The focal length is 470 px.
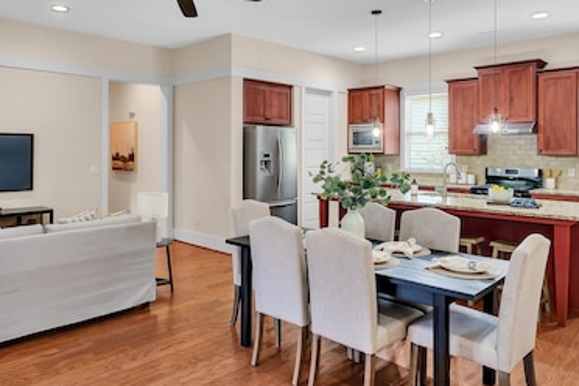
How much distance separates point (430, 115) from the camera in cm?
533

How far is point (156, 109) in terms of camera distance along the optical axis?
735 cm

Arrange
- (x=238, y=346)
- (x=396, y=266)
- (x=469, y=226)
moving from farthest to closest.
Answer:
(x=469, y=226)
(x=238, y=346)
(x=396, y=266)

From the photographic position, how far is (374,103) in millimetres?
7597

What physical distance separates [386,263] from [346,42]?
178 inches

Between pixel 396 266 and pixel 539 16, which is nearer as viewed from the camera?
pixel 396 266

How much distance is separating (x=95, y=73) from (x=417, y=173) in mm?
5096

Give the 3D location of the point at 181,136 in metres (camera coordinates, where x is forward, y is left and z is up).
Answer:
(6.80, 1.59, 0.84)

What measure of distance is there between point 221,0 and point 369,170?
2550mm

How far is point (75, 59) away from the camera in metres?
5.86

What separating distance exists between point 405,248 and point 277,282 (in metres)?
0.86

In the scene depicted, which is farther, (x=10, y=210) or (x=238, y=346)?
(x=10, y=210)

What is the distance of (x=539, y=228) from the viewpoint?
13.9 ft

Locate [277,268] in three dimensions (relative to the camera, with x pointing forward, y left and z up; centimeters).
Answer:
(294, 8, -45)

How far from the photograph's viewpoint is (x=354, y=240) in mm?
2448

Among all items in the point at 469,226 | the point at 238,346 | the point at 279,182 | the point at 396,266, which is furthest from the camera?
the point at 279,182

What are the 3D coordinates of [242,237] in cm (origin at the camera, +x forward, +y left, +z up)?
(365, 37, -33)

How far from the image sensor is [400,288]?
266 cm

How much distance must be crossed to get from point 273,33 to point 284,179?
6.61 ft

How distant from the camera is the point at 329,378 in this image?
303 cm

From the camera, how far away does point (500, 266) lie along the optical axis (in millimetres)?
2844

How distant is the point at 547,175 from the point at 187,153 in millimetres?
4836
